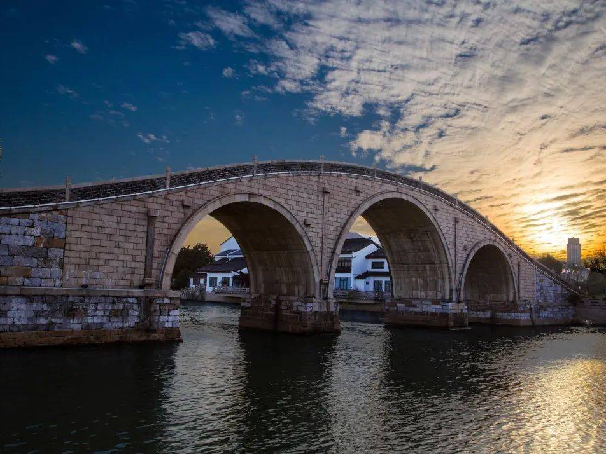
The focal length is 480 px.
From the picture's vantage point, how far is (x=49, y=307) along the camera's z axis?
17.3 m

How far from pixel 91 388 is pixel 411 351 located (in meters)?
15.1

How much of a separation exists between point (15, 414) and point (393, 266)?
31.4 m

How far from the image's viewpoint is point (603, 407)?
13220 millimetres

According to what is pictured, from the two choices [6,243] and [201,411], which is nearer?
[201,411]

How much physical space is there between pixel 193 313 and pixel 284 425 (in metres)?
33.9

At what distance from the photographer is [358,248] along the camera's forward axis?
5951 centimetres

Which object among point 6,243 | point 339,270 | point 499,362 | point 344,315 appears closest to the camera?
point 6,243

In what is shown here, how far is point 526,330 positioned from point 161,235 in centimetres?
3061

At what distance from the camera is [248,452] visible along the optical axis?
8.94 metres

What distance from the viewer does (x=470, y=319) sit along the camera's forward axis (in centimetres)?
4520

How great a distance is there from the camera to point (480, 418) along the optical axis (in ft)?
38.8

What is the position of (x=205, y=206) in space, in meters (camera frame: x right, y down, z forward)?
(-4.44, -0.91, 22.16)

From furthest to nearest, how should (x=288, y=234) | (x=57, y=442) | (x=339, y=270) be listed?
(x=339, y=270) → (x=288, y=234) → (x=57, y=442)

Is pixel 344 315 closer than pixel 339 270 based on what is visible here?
Yes

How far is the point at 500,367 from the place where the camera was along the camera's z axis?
63.9 ft

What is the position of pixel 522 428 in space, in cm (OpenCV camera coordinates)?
(511, 468, 1108)

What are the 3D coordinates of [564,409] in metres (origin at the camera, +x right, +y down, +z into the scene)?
(7.11, 4.97, 12.91)

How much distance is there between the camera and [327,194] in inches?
1086

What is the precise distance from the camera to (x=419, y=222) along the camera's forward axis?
35.4m

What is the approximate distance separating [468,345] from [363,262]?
109 ft

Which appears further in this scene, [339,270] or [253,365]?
[339,270]

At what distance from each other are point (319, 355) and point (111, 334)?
8.27 meters
